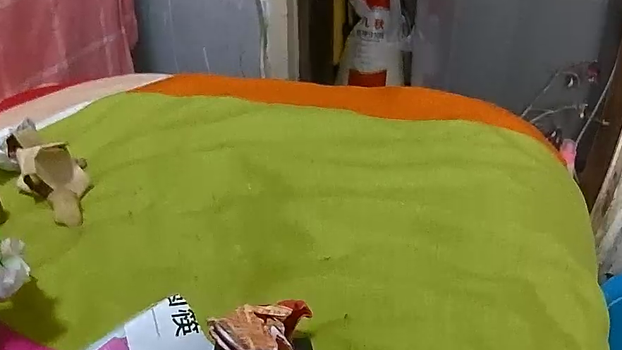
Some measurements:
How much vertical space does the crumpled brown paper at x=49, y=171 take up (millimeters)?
~30 millimetres.
